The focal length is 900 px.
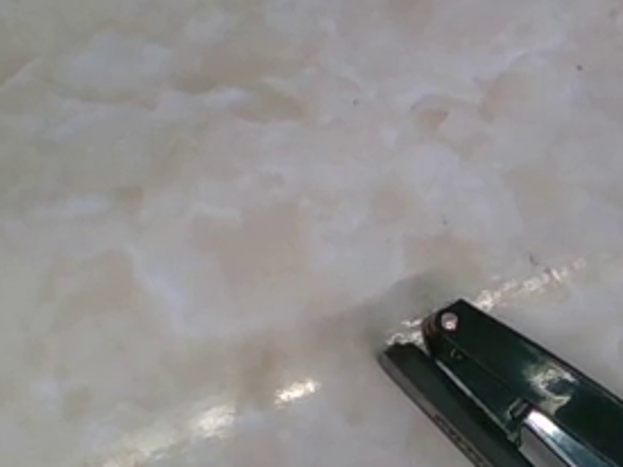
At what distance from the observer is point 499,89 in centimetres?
34.8

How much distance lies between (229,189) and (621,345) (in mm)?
159

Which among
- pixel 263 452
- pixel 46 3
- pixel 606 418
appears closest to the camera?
pixel 606 418

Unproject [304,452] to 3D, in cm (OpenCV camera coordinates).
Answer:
(-0.2, 7.9, 33.3)

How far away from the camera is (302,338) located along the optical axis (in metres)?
0.338

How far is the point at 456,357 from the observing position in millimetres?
310

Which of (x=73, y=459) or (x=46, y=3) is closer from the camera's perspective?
(x=73, y=459)

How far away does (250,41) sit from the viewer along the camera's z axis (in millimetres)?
354

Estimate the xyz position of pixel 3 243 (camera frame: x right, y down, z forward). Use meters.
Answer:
(-0.118, 0.003, 0.348)

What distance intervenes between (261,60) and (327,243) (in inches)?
3.07

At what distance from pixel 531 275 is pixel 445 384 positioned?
0.061m

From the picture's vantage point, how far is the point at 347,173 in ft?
1.135

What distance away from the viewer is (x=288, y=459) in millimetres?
333

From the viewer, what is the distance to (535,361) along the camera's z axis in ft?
1.008

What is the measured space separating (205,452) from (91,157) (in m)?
0.120

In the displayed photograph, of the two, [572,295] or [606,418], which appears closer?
[606,418]

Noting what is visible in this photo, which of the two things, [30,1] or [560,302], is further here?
[30,1]

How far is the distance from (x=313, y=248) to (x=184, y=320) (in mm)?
55

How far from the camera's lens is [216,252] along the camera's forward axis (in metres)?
0.344

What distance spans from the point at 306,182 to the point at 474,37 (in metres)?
0.089

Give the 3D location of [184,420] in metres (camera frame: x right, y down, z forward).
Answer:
(-0.046, 0.068, 0.336)

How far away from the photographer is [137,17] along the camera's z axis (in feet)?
1.173

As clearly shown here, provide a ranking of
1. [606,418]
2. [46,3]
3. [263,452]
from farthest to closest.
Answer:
[46,3], [263,452], [606,418]
